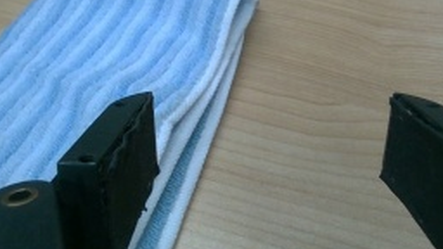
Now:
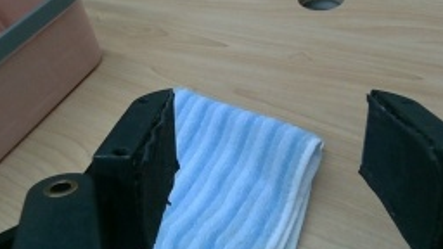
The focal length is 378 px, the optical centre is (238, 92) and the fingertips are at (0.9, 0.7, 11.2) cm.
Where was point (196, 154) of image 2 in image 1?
[108, 14]
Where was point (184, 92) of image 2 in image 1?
out of view
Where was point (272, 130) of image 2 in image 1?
out of view
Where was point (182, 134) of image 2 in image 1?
out of view
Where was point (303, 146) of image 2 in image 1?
out of view
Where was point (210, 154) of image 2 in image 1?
[125, 13]
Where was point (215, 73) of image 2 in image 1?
out of view
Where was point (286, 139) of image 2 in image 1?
out of view
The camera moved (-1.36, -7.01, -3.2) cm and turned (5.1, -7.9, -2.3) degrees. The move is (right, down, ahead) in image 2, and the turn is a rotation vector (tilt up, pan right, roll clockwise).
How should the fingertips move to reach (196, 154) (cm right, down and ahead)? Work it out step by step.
Match in image 1: (108, 14)
Lens distortion: small
Without the rotation = (108, 14) rotated by (-5.1, 7.9, 2.3) degrees = (168, 47)
Disparity in y = 47 - 154 = -107 px
Pixels from centre = 47 - 92 = -45 px
Depth = (focal length * move down - pixels from centre * move ahead) / disparity = (378 * (-7.01) - (-45) * (-3.2)) / (-107) = (-2649.78 - 144) / (-107) = -2793.78 / (-107) = 26.1 cm
Right of the camera = (x - centre x) * depth / focal length = (196 - 238) * 26.1 / 378 = -2.9 cm
Down from the camera = (y - centre y) * depth / focal length = (154 - 92) * 26.1 / 378 = 4.3 cm
From the fingertips = (right, down, depth) - fingertips = (-2.9, 4.3, 26.1) - (0.9, 0.7, 11.2) = (-3.8, 3.6, 14.9) cm
Between the fingers? no
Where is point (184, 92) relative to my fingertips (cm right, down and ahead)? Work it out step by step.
Match in image 1: out of view, so can't triangulate
Depth by eye ~ 28.6 cm
Right of the camera = (x - centre x) * depth / focal length = (184 - 238) * 28.6 / 378 = -4.1 cm
Down from the camera = (y - centre y) * depth / focal length = (92 - 92) * 28.6 / 378 = 0.0 cm
From the fingertips = (right, down, depth) - fingertips = (-4.1, 0.0, 28.6) - (0.9, 0.7, 11.2) = (-5.0, -0.7, 17.4) cm
Between the fingers? no
